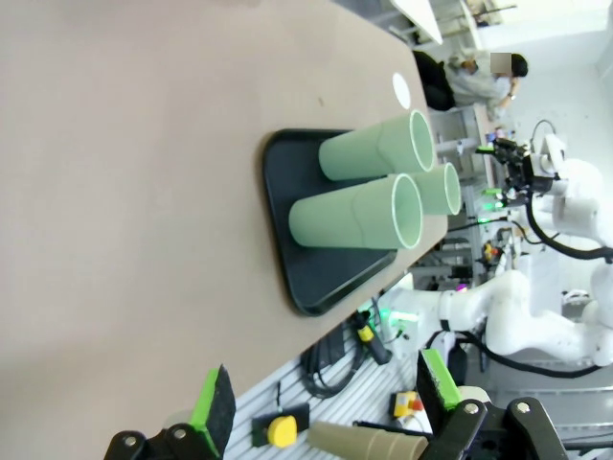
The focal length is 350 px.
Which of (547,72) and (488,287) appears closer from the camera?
(488,287)

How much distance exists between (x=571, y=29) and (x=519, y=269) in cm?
273.4

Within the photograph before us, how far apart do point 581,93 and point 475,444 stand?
5.194m

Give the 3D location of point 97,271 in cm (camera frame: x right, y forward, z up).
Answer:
(-18.5, 27.0, -3.3)

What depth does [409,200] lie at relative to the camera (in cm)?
42.1

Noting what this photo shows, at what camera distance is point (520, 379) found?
3.172 metres

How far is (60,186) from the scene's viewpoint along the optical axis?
245 millimetres

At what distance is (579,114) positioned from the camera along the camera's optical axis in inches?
133.53

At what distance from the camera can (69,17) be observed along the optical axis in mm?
235

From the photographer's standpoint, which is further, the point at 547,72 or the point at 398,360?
the point at 547,72

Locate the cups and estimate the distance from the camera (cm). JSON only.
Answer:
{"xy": [359, 214], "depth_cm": 38.5}

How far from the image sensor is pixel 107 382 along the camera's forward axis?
26.3cm

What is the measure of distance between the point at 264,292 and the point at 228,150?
0.583 ft

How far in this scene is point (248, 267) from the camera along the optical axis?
0.410 m

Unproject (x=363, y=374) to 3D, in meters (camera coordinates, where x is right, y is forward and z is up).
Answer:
(0.150, 0.866, -0.368)

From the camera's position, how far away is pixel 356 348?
83.6 centimetres

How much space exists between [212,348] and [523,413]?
0.333m

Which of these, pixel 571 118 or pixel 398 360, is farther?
pixel 571 118
